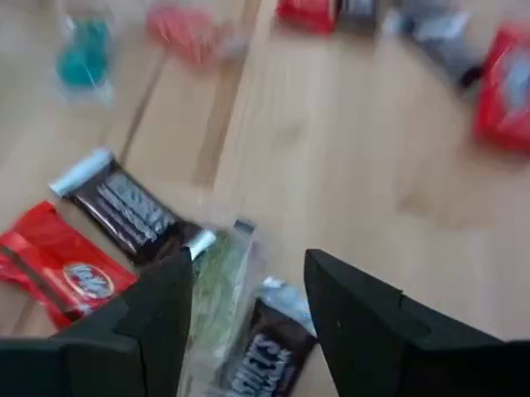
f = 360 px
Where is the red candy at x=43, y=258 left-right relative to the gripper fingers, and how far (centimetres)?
Left 7.5 cm
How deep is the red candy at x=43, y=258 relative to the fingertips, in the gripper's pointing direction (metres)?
0.020 m
